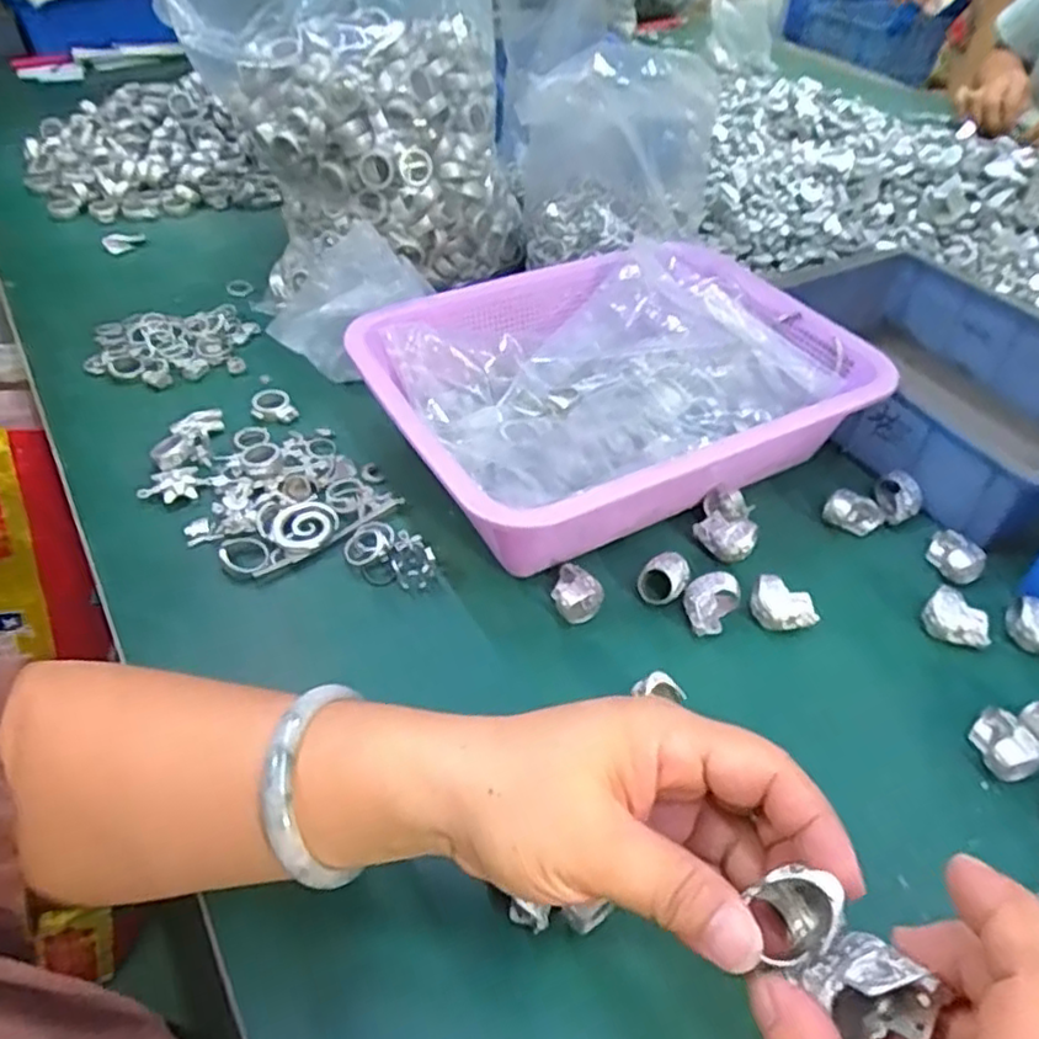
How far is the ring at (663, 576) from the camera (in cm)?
43.2
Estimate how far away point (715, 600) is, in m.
0.409
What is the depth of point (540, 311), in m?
0.456
